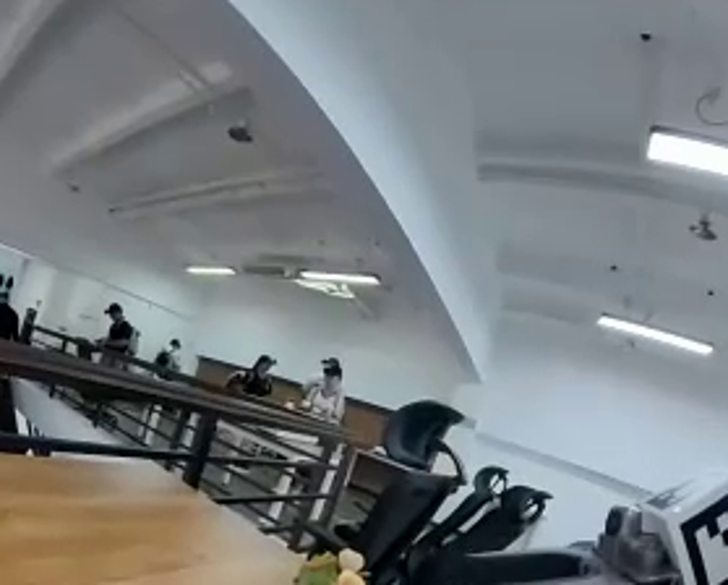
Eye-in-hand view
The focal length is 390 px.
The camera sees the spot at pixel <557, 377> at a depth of 5.090 m.
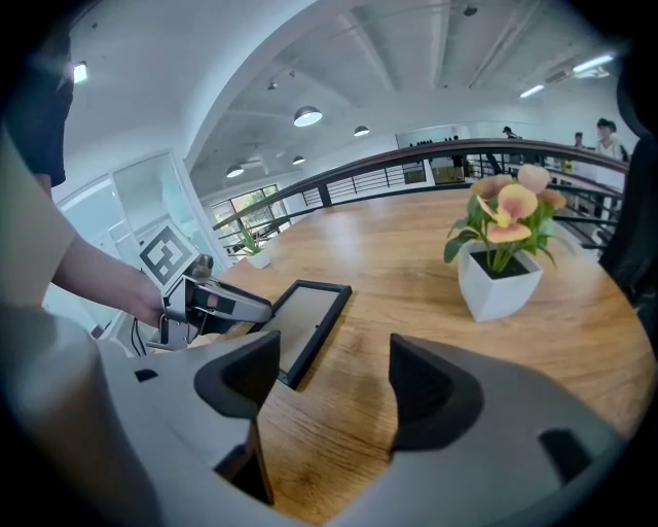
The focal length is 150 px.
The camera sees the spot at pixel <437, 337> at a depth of 0.133 m.
